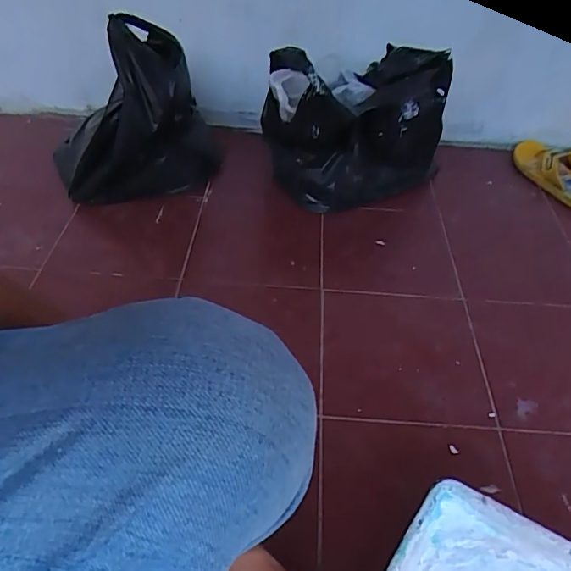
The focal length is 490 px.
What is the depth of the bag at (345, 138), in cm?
77.7
